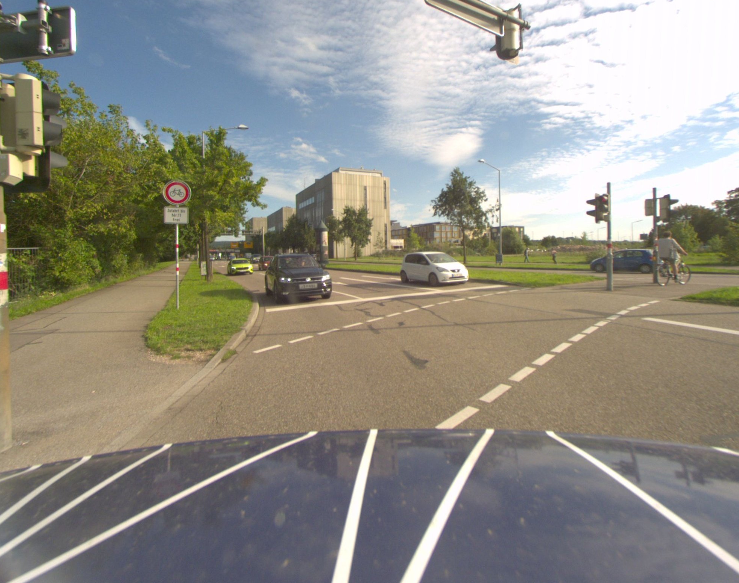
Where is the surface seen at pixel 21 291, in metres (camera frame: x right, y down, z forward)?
(-12.21, -0.05, 12.30)

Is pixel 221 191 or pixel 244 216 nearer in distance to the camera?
pixel 221 191

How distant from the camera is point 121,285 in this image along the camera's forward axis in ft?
64.1

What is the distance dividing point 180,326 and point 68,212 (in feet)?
29.9

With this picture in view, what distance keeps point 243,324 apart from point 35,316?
6698mm

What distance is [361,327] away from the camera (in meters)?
7.92

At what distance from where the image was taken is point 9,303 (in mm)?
12125

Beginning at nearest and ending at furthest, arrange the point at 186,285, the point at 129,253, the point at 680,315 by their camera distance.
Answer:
the point at 680,315 → the point at 186,285 → the point at 129,253

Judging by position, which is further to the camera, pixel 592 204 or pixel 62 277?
pixel 62 277

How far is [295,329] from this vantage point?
26.5 ft

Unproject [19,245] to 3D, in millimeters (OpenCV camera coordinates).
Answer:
(-16052, -2155, 15890)

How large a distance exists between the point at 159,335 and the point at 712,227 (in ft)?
362

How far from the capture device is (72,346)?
661cm

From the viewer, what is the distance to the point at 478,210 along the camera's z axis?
34.8 meters

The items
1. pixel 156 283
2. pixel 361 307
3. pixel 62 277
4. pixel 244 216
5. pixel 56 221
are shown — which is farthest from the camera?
pixel 244 216

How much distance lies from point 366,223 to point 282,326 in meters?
58.0

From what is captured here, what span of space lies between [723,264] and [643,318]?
25574 mm

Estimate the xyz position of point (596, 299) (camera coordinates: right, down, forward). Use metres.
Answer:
(6.85, 0.21, 10.32)

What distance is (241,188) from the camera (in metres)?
15.6

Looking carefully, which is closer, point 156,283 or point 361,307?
point 361,307

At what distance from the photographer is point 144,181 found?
1488 centimetres

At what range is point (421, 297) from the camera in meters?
12.1

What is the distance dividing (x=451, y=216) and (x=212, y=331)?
37082mm
